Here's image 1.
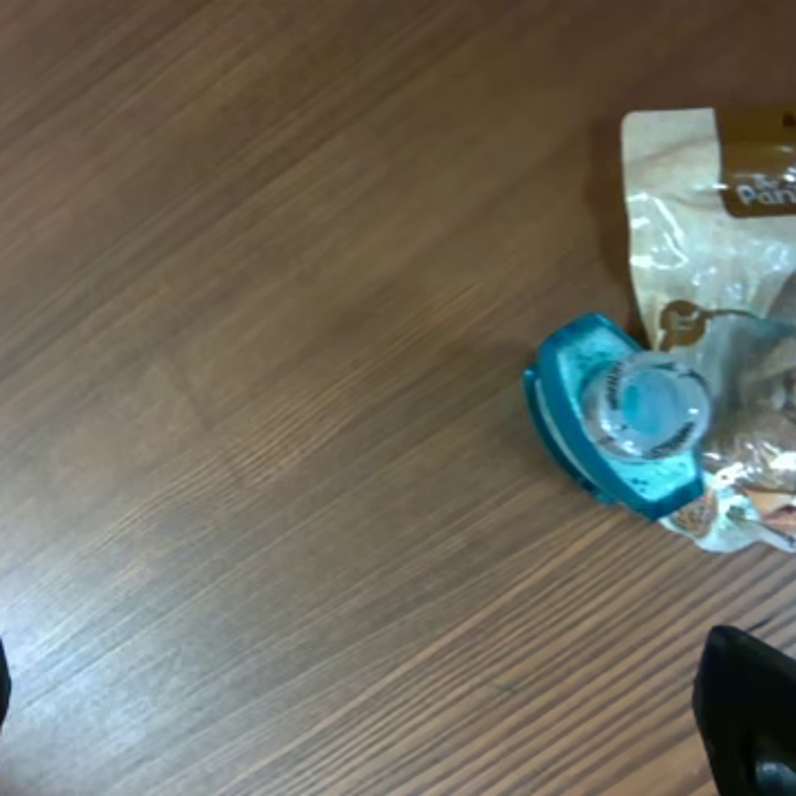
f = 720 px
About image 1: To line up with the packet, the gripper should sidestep right.
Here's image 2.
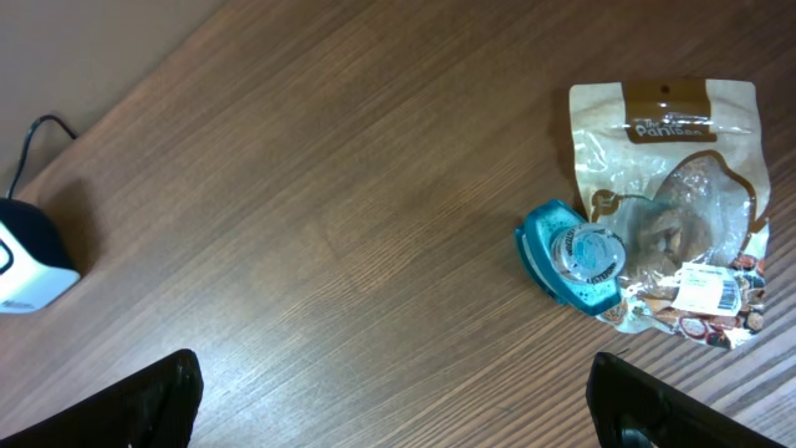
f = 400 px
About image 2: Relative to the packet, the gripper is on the left.
